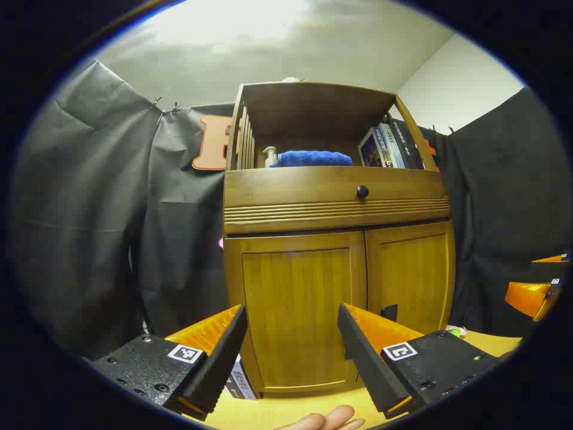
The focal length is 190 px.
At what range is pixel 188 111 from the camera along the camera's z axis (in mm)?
646

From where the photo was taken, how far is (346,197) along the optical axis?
0.302m

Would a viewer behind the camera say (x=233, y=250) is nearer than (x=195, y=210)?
Yes

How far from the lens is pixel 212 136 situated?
67.1 centimetres

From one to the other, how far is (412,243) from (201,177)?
2.250 ft

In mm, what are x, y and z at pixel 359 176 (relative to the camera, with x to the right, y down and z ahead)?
(127, -77, 311)

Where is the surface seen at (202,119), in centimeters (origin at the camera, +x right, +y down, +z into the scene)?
(-36.3, -46.1, 66.5)

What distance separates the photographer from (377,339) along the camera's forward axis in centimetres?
7.7

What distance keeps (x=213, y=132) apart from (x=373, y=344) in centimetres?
83.3

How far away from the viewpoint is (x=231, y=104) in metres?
0.706

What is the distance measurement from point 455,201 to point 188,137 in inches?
35.98

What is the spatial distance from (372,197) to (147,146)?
791 millimetres

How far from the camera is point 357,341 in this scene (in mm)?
82

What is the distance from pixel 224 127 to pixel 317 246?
2.272ft

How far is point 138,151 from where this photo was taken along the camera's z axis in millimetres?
527

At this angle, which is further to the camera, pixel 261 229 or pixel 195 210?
pixel 195 210

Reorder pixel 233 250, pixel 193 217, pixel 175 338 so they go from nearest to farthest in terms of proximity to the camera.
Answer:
pixel 175 338
pixel 233 250
pixel 193 217

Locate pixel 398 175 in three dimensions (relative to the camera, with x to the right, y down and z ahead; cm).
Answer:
(21.4, -8.6, 31.5)

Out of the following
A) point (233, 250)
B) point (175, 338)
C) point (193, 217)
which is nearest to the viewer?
point (175, 338)

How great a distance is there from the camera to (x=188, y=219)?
608 millimetres

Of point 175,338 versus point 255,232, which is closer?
point 175,338

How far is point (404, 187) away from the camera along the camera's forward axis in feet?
1.018
